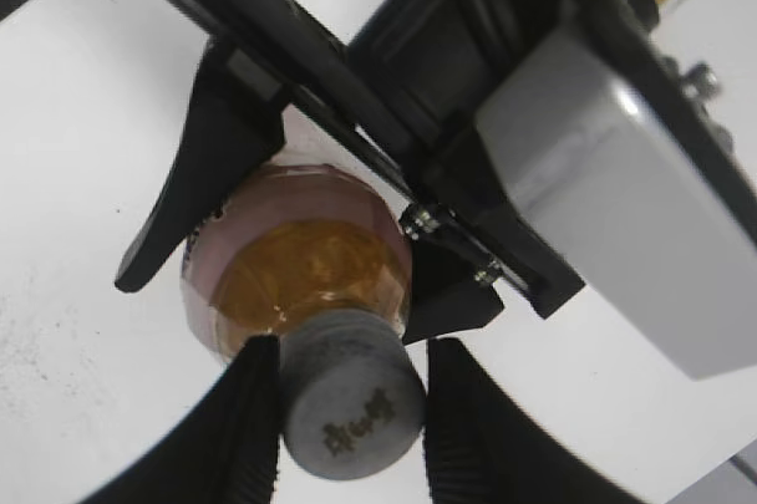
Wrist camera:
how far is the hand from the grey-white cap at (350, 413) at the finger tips 0.6in, roughly.
